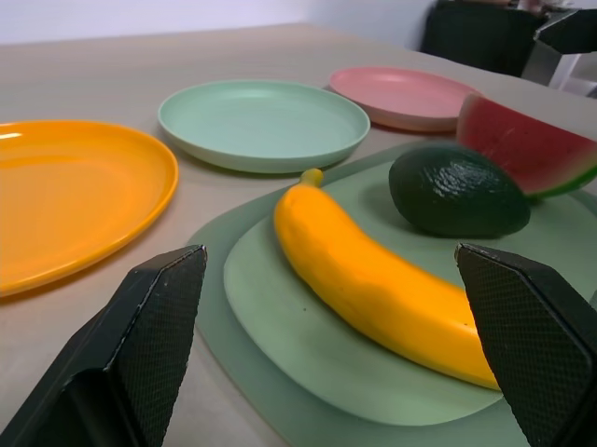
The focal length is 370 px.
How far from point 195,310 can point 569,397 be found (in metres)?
0.08

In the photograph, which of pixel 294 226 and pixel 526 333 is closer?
pixel 526 333

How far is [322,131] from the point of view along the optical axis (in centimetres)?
36.4

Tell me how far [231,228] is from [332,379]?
114mm

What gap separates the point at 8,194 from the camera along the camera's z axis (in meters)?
0.24

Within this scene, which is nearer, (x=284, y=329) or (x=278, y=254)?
(x=284, y=329)

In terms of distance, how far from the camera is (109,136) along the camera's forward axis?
0.30 meters

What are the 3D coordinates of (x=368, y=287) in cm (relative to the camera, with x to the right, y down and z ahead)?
(3.1, 2.7, 16.1)

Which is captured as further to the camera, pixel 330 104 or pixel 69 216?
pixel 330 104

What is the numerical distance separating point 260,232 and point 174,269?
14.6 cm

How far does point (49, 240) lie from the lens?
209 mm

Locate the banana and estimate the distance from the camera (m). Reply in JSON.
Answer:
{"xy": [373, 288], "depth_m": 0.161}

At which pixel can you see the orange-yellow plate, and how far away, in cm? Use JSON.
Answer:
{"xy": [64, 199], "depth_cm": 24.3}

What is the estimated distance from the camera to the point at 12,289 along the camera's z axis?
0.562 ft

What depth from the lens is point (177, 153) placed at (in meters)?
0.31

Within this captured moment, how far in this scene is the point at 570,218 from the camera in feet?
0.89

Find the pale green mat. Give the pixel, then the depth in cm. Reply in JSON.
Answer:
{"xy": [308, 372], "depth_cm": 15.3}

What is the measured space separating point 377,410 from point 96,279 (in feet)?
0.49

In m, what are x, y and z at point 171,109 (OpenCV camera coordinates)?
(-0.124, -0.113, 0.358)

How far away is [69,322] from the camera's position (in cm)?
16.7
